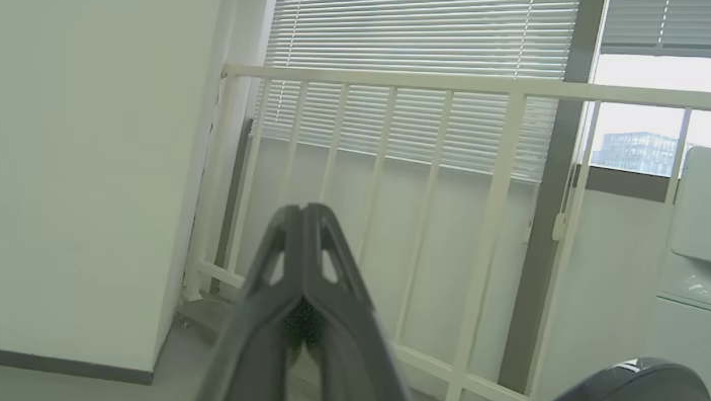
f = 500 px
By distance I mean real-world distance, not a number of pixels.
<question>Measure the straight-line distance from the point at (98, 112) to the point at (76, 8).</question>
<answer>approx 0.31m</answer>
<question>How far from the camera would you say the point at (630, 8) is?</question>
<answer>Estimated at 1.46m.</answer>
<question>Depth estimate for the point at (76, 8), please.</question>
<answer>Somewhere near 1.28m.</answer>
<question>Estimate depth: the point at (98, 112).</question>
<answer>Depth: 1.33m.</answer>
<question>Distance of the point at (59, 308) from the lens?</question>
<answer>It's roughly 1.36m from the lens.</answer>
